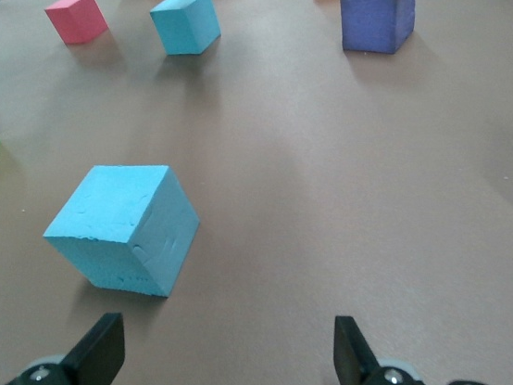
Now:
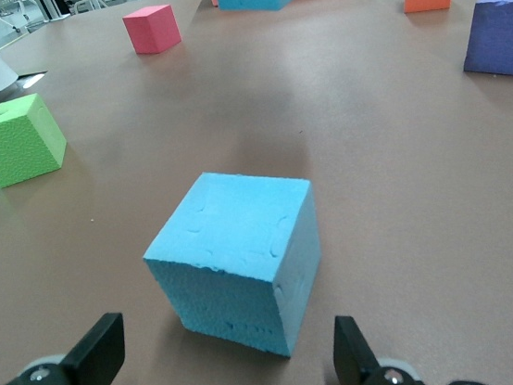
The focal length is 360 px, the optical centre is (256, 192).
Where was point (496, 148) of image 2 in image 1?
[349, 120]
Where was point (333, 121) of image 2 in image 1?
[230, 104]
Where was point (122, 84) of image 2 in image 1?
[51, 78]
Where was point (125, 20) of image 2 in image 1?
[48, 12]
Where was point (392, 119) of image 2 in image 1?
[277, 99]
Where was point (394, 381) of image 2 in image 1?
on the gripper
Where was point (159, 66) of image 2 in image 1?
[86, 57]
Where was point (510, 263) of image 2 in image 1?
[333, 211]
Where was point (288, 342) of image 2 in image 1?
[162, 286]
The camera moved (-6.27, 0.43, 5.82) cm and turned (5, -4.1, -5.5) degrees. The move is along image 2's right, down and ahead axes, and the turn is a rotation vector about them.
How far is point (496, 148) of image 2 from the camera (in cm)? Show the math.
In image 1: (349, 120)
Lens distortion: small
Corrected for the turn = (349, 120) rotated by (-5, 4.1, 5.5) degrees = (381, 161)
Parallax in x = 381 - 496 = -115 px
Pixels from centre = 381 - 256 = 125 px
Depth = (focal length * move right - pixels from centre * move ahead) / parallax = (360 * (-6.27) - 125 * 5.82) / (-115) = (-2257.2 - 727.5) / (-115) = -2984.7 / (-115) = 26.0 cm
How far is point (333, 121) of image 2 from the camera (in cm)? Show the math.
In image 1: (230, 104)
Lens distortion: small
Corrected for the turn = (230, 104) rotated by (-5, 4.1, 5.5) degrees = (263, 136)
Parallax in x = 263 - 333 = -70 px
Pixels from centre = 263 - 256 = 7 px
Depth = (focal length * move right - pixels from centre * move ahead) / parallax = (360 * (-6.27) - 7 * 5.82) / (-70) = (-2257.2 - 40.74) / (-70) = -2297.94 / (-70) = 32.8 cm
